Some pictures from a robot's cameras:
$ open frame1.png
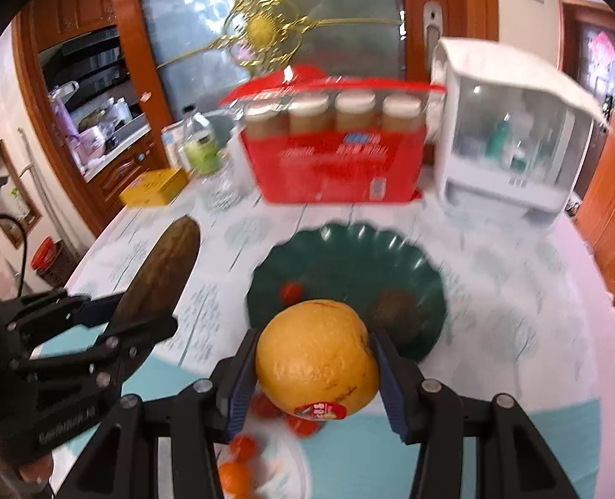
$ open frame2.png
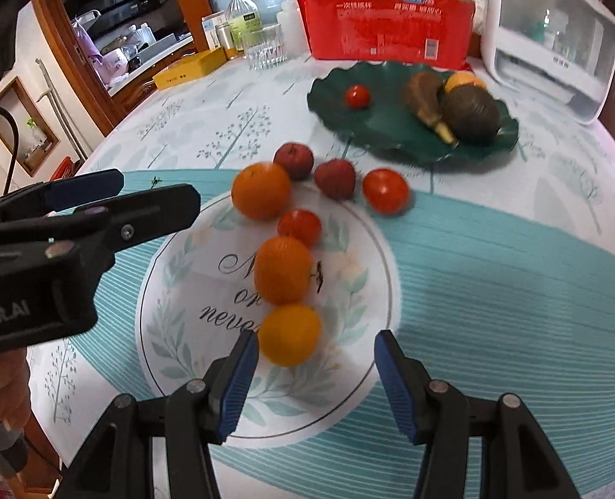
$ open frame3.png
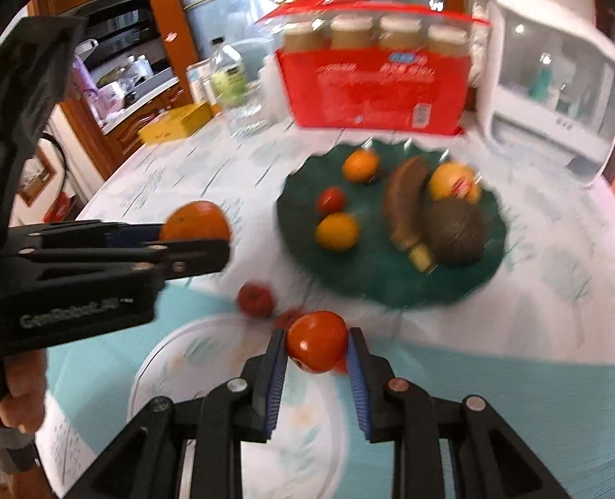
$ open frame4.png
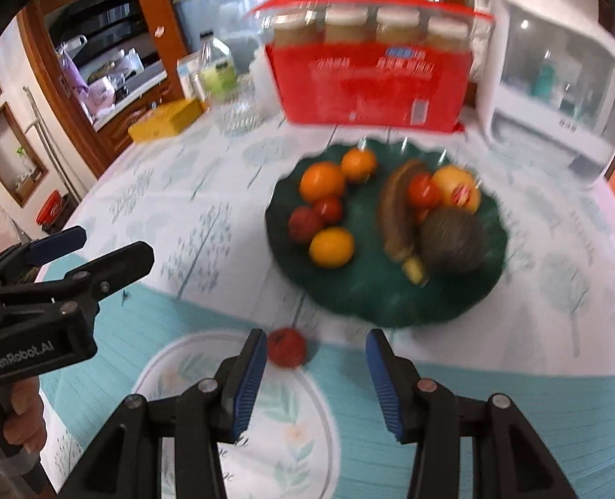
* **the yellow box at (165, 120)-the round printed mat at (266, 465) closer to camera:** The round printed mat
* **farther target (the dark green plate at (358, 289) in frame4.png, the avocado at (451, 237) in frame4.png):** The dark green plate
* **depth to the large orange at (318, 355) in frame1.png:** 8.6 centimeters
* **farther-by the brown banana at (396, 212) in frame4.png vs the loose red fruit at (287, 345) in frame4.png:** 3.6 centimeters
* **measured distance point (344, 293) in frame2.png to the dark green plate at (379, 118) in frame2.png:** 19.6 centimeters
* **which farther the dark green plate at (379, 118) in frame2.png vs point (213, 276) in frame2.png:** The dark green plate at (379, 118) in frame2.png
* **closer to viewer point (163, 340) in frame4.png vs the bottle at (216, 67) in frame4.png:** Point (163, 340) in frame4.png
